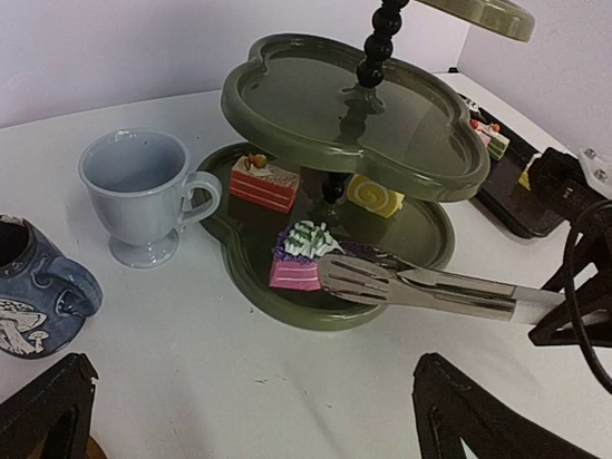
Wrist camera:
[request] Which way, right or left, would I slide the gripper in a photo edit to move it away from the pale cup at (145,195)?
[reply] right
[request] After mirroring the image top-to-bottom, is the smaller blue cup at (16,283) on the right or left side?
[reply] left
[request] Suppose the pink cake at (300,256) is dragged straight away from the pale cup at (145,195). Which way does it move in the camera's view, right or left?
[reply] right
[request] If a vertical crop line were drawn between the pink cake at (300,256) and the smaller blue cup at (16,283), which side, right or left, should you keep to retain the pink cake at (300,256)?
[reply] right
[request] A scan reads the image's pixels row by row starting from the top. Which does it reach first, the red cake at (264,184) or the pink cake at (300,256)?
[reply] the red cake
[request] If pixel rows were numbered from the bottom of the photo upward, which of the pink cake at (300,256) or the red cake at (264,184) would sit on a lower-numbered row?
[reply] the pink cake
